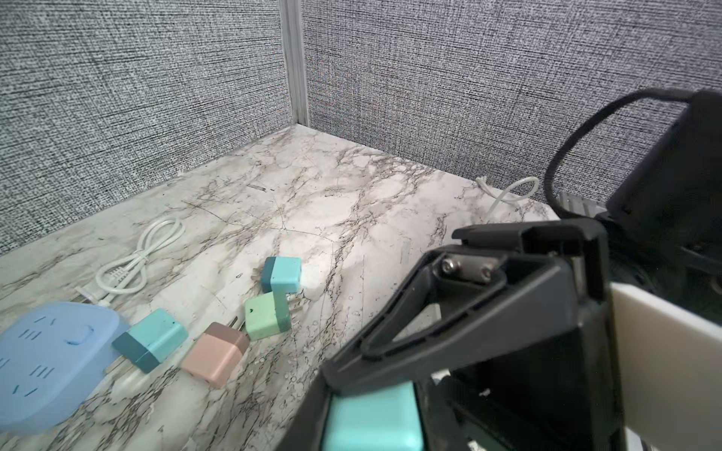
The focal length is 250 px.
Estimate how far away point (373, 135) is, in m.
0.72
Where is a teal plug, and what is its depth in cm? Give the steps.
Location: (149, 342)
Edges: (136, 324), (167, 356)
Size in the image = √((167 − 136)² + (356 − 324)²) = 45 px
Physical size ≈ 4.4 cm
Depth = focal length × physical size / size in the image = 250 × 4.4 / 45 = 24.4 cm
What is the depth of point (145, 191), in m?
0.45
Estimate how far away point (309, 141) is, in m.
0.66
